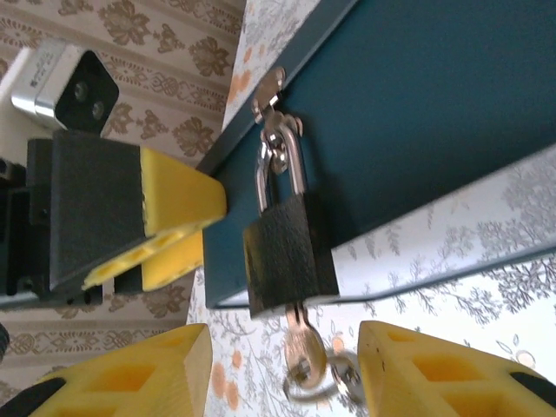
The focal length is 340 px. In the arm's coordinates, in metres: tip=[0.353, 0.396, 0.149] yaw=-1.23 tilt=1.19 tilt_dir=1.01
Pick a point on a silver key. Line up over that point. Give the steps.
Silver key: pixel (303, 347)
Where the gripper would land: (515, 334)
Gap right in the image: about 0.006 m (measured in the arm's xy plane; from this camera angle, the point appears left of the landing spot)
Gap up in the image: about -0.003 m
Image right, in the arm's axes = (cos(yaw), sin(yaw)) = (cos(-1.23), sin(-1.23)) = (0.334, -0.942)
Image up, in the arm's axes = (-sin(yaw), cos(yaw)) = (0.942, 0.334)
Move = gap right * image right + gap up * image up = 0.006 * (0.334, -0.942) + (-0.003) * (0.942, 0.334) = (-0.001, -0.007) m
Goal = tip + move = (0.353, 0.396) + (-0.001, -0.007) = (0.352, 0.389) m
Length of the move = sqrt((-0.001)^2 + (-0.007)^2) = 0.007 m
Lined up already (within 0.02 m)? 0.007 < 0.02, so yes
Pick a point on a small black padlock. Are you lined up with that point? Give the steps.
Small black padlock: pixel (289, 252)
Where the gripper would land: (515, 334)
Gap right in the image: about 0.009 m (measured in the arm's xy plane; from this camera angle, the point appears left of the landing spot)
Gap up in the image: about 0.021 m
Image right, in the arm's axes = (cos(yaw), sin(yaw)) = (cos(-1.23), sin(-1.23)) = (0.334, -0.942)
Image up, in the arm's axes = (-sin(yaw), cos(yaw)) = (0.942, 0.334)
Move = gap right * image right + gap up * image up = 0.009 * (0.334, -0.942) + 0.021 * (0.942, 0.334) = (0.023, -0.001) m
Goal = tip + move = (0.353, 0.396) + (0.023, -0.001) = (0.376, 0.395) m
Length of the move = sqrt(0.023^2 + (-0.001)^2) = 0.023 m
Lined up (within 0.02 m)? 0.023 >= 0.02, so no
